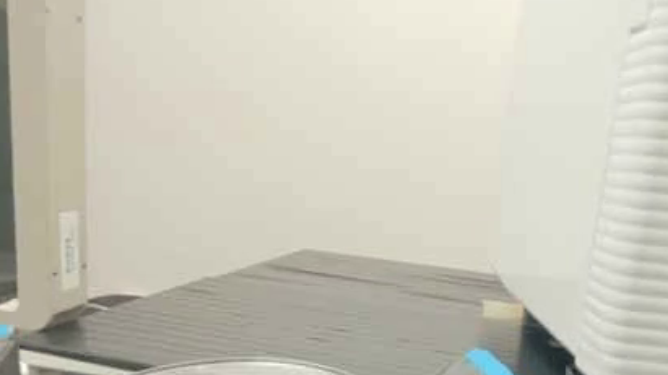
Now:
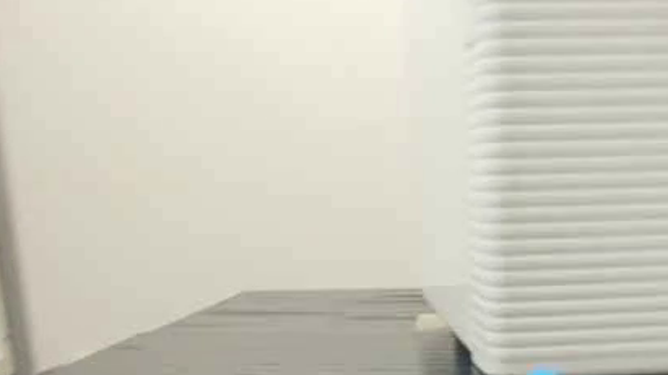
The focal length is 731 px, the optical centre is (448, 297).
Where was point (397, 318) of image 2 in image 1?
[465, 302]
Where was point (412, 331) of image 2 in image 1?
[479, 318]
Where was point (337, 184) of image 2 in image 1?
[410, 155]
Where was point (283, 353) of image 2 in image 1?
[349, 320]
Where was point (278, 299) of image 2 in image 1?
[337, 263]
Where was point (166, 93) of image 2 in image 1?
[253, 38]
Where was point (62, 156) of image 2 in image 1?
[141, 88]
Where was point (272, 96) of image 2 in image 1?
[358, 56]
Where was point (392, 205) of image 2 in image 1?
[462, 184]
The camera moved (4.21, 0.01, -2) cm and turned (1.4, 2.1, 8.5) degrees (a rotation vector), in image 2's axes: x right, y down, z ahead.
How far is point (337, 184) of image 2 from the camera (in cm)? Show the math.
Match in image 1: (410, 155)
Lens distortion: small
With the camera's turn undone = (410, 155) rotated by (-1.4, -2.1, -8.5) degrees = (364, 182)
Disparity in x = 364 - 337 = 27 px
Pixels from centre = 364 - 448 = -84 px
Depth = (focal length * move right - pixels from centre * move ahead) / disparity = (731 * 4.21 - (-84) * (-2)) / 27 = (3077.51 - 168) / 27 = 2909.51 / 27 = 107.8 cm
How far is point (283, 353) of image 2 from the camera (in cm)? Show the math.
Match in image 1: (349, 320)
Lens distortion: small
With the camera's turn undone = (349, 320) rotated by (-1.4, -2.1, -8.5) degrees = (327, 354)
Disparity in x = 327 - 283 = 44 px
Pixels from centre = 327 - 448 = -121 px
Depth = (focal length * move right - pixels from centre * move ahead) / disparity = (731 * 4.21 - (-121) * (-2)) / 44 = (3077.51 - 242) / 44 = 2835.51 / 44 = 64.4 cm
